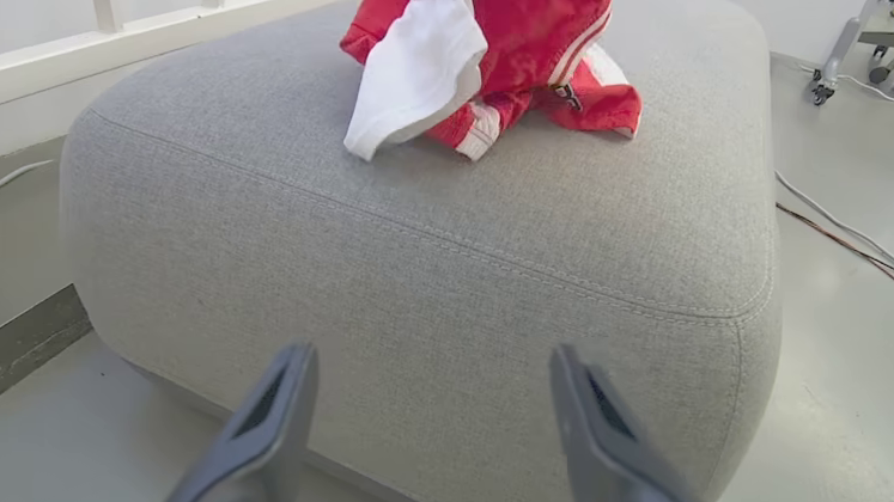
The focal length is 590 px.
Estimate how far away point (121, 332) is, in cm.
48.0
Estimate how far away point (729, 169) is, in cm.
41.6
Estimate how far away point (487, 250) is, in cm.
33.6
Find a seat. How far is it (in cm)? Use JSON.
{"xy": [425, 252], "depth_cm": 34.2}
